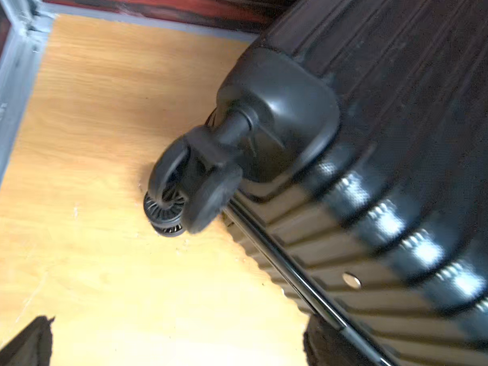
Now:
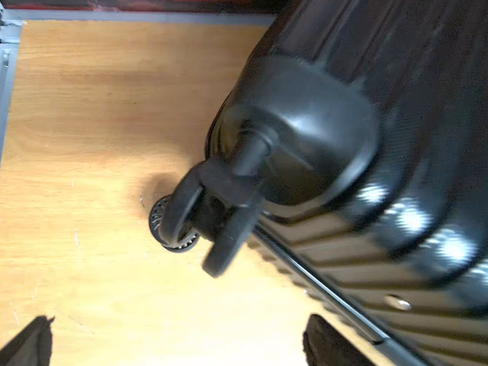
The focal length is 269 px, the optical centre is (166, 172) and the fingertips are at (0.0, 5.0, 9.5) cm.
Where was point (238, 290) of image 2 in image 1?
[222, 281]
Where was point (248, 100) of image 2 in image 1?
[237, 82]
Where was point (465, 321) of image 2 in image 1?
[403, 294]
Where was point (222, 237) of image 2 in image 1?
[199, 191]
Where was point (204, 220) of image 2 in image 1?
[188, 185]
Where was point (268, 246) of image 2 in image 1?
[247, 228]
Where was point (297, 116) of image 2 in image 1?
[275, 98]
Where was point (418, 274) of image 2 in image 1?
[363, 243]
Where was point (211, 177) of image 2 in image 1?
[196, 140]
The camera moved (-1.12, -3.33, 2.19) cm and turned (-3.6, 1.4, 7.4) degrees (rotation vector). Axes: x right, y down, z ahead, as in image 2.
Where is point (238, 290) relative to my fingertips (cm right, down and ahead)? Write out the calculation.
In image 1: (222, 281)
Lens distortion: small
Without the rotation = (222, 281) rotated by (3.6, -1.4, -7.4) degrees = (226, 254)
Disparity in y = 254 − 290 = -36 px
Pixels from centre = 254 − 172 = 82 px
Depth = (focal length × move down − pixels from centre × move ahead) ÷ disparity = (269 × (-3.33) − 82 × 2.19) ÷ (-36) = (-895.77 − 179.58) ÷ (-36) = -1075.35 ÷ (-36) = 29.9 cm
Right of the camera ≈ 8.0 cm
Down from the camera ≈ 12.2 cm
From the fingertips = (right, down, depth) − fingertips = (8.0, 12.2, 29.9) − (0.0, 5.0, 9.5) = (8.0, 7.2, 20.4) cm
If I closed now, would that point be between the fingertips? no
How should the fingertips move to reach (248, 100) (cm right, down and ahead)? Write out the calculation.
In image 1: (237, 82)
Lens distortion: small
Without the rotation = (237, 82) rotated by (3.6, -1.4, -7.4) degrees = (218, 55)
Disparity in y = 55 − 100 = -45 px
Pixels from centre = 55 − 172 = -117 px
Depth = (focal length × move down − pixels from centre × move ahead) ÷ disparity = (269 × (-3.33) − (-117) × 2.19) ÷ (-45) = (-895.77 − (-256.23)) ÷ (-45) = -639.54 ÷ (-45) = 14.2 cm
Right of the camera ≈ 4.3 cm
Down from the camera ≈ -3.6 cm
From the fingertips = (right, down, depth) − fingertips = (4.3, -3.6, 14.2) − (0.0, 5.0, 9.5) = (4.3, -8.6, 4.7) cm
If I closed now, would that point be between the fingertips? no
